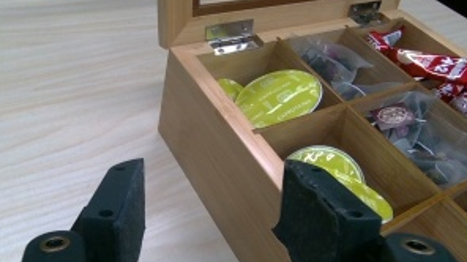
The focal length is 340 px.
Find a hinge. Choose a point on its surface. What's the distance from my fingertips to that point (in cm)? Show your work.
Where the fingertips would meet: at (213, 193), depth ≈ 11.4 cm
Hinge: at (232, 38), depth ≈ 22.9 cm
Forward = object depth − fingertip depth = 22.9 − 11.4 = 11.5 cm
Right of the fingertips ≈ 2.3 cm
Down from the fingertips ≈ -9.6 cm
Total distance = √(forward² + right² + down²) = √(11.5² + 2.3² + (-9.6)²) = 15.2 cm
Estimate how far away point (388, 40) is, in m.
0.27
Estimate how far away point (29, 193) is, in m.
0.22
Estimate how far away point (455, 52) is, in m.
0.26
